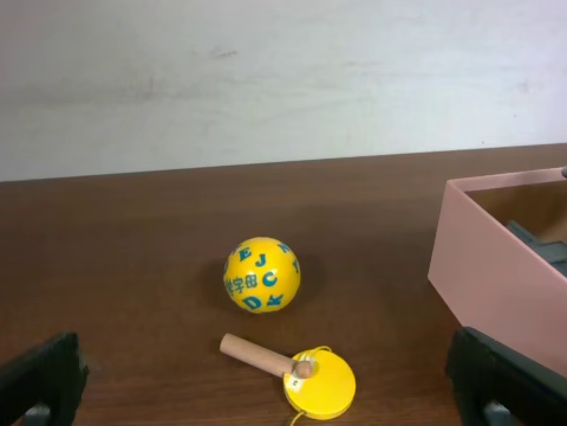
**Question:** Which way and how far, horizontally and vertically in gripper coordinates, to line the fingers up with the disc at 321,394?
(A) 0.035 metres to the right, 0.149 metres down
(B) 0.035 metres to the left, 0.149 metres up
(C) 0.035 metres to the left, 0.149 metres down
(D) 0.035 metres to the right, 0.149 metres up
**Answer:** A

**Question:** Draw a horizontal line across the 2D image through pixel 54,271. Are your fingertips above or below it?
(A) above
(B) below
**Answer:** B

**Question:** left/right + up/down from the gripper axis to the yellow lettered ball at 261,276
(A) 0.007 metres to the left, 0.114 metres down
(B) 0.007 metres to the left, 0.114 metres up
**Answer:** A

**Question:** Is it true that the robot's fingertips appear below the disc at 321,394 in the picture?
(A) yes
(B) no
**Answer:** B

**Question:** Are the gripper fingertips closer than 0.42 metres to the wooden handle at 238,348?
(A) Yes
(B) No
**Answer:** A

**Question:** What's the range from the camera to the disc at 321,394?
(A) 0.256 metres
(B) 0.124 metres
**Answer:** A

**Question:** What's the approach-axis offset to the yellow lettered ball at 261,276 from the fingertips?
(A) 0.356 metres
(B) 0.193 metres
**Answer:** B

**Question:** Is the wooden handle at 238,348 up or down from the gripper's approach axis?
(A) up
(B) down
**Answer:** B

